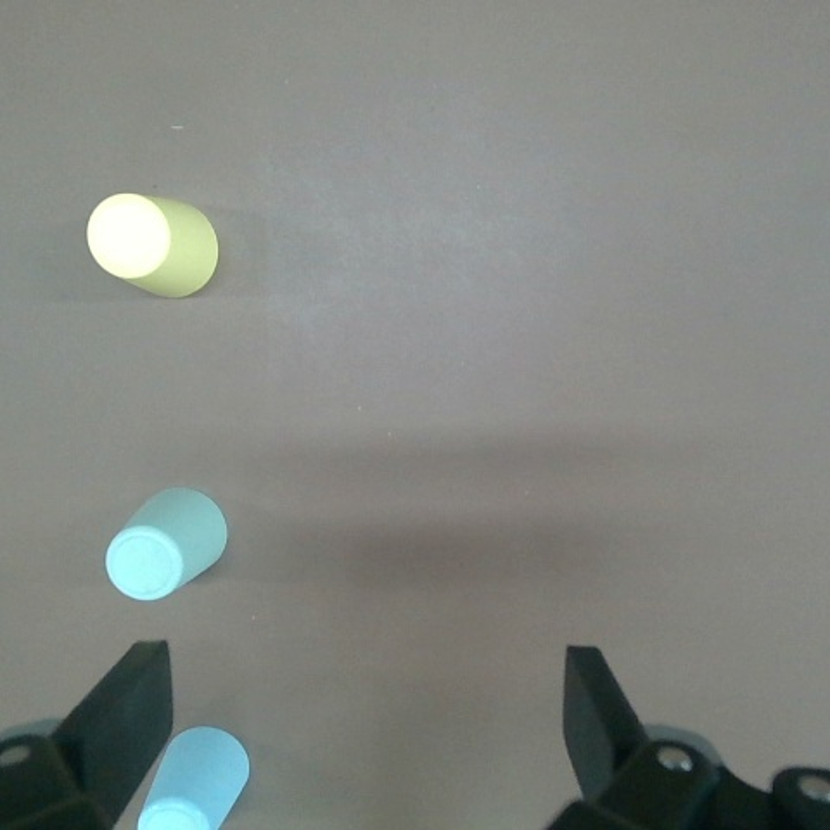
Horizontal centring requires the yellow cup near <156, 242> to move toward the right.
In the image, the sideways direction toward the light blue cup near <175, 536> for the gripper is left.
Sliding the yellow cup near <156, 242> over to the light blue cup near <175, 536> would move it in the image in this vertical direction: down.
